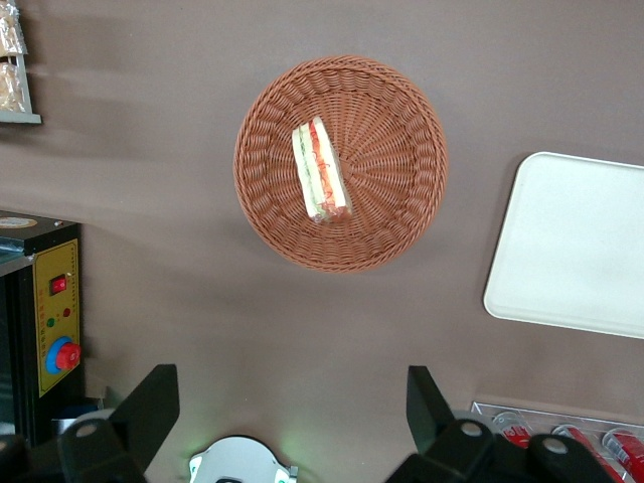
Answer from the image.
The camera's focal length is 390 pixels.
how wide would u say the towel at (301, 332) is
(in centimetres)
No towel in this image.
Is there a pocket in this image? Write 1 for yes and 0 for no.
0
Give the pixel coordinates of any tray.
(574, 247)
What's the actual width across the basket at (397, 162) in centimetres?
Roughly 29.1 cm.
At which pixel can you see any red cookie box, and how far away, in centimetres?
No red cookie box in this image.
